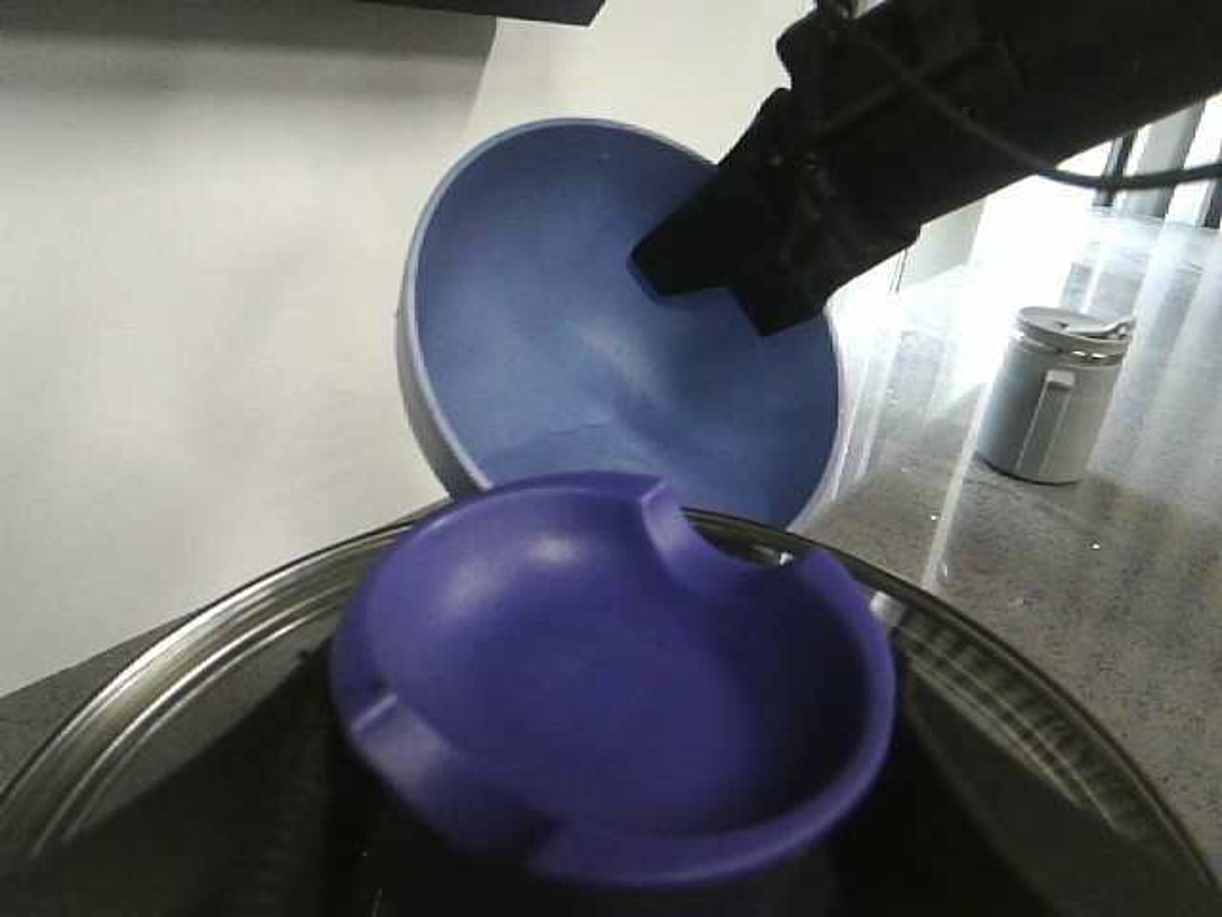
> Roughly how far is the speckled stone counter at (1068,572) from the light blue bowl at (575,327) in the actual scene in m? Just the number.
0.455
> Tell me: the light blue bowl at (575,327) or the speckled stone counter at (1068,572), which is nearer the camera?
light blue bowl
> What does the grey lidded jug at (1039,392) measure lengthwise in m? Just the number.
0.143
> Distance of the grey lidded jug at (1039,392) from the lens in m? Just the number.
0.724
